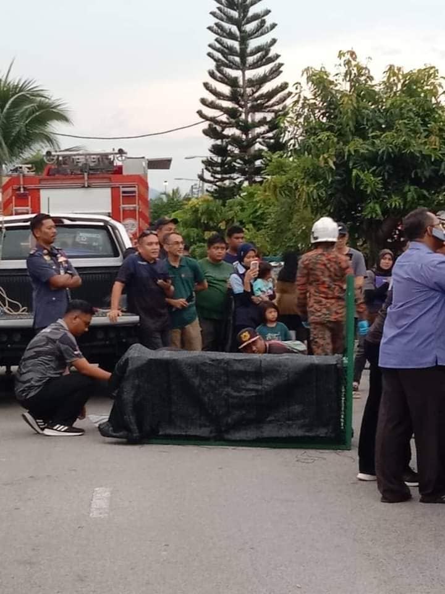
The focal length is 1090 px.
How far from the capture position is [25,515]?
6629 mm

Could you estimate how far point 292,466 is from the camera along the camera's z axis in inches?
321

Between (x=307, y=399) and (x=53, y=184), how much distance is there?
1072cm

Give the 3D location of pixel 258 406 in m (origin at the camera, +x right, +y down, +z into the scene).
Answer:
(0.29, 0.88, 8.73)

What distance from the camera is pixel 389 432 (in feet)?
23.0

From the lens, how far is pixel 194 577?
5.38 metres

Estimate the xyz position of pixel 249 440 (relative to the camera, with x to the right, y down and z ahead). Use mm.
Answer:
(218, 1160, 8820)

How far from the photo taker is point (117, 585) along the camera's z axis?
5262 millimetres

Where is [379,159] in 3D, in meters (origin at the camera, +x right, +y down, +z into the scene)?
(2.38, -2.09, 16.55)

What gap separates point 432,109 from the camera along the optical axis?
55.2ft

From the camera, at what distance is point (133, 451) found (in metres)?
8.65

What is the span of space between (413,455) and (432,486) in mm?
1661

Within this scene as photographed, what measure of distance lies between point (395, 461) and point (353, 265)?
5.09 meters

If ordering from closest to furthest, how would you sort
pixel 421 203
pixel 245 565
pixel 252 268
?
1. pixel 245 565
2. pixel 252 268
3. pixel 421 203

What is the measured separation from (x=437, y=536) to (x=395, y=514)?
550 millimetres

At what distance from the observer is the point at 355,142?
1639 centimetres

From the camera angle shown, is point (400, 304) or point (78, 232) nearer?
point (400, 304)

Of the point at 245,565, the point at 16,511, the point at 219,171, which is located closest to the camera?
the point at 245,565

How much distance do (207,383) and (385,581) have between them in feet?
11.8

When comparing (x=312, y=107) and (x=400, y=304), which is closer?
(x=400, y=304)

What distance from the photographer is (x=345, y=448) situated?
8812 mm

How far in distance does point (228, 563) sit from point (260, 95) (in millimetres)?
40242
